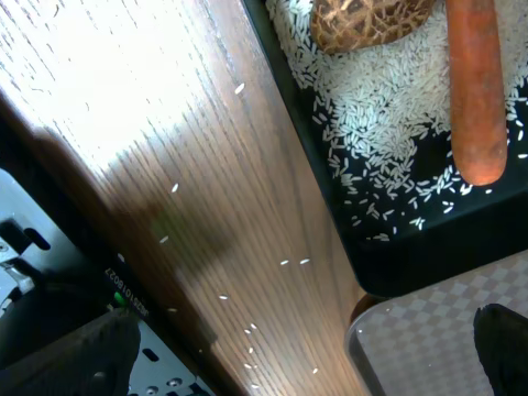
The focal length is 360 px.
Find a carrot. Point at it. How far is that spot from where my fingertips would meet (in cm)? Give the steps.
Where the fingertips would meet: at (304, 325), depth: about 9.5 cm
Carrot: at (479, 146), depth: about 19.3 cm
Ahead = object depth - fingertip depth = 19.3 - 9.5 = 9.8 cm
Right of the fingertips: about 9.4 cm
Down from the fingertips: about -6.2 cm
Distance = sqrt(ahead^2 + right^2 + down^2) = sqrt(9.8^2 + 9.4^2 + (-6.2)^2) = 14.9 cm
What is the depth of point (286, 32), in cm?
17.6
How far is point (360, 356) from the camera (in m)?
0.320
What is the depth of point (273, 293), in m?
0.270
